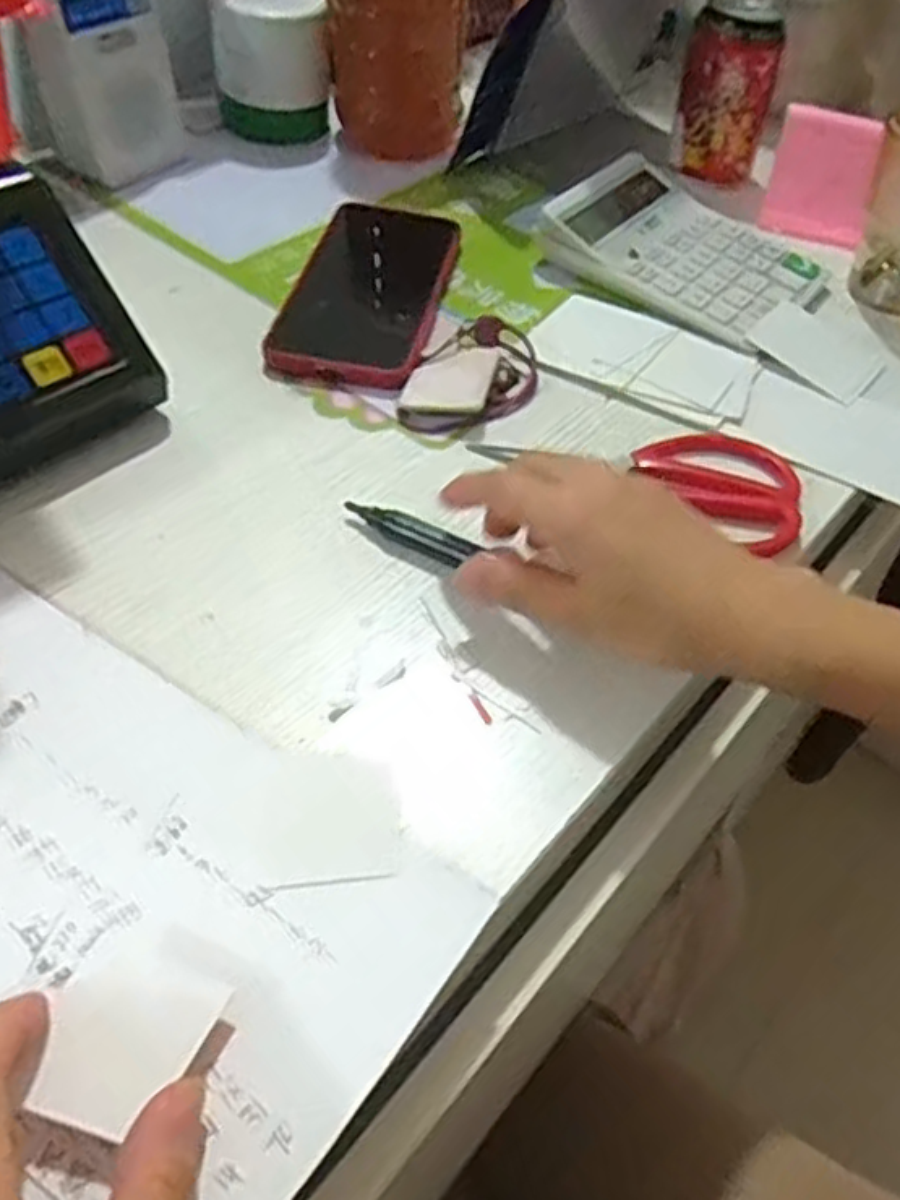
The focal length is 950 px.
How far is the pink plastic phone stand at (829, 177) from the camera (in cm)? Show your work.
Edge pixels: (836, 111), (806, 241)
True size: about 8.9 cm
Apparent size = sqrt((836 - 806)^2 + (241 - 111)^2) = 133 px
Depth = focal length * true size / apparent size = 950 * 8.9 / 133 = 63.6 cm
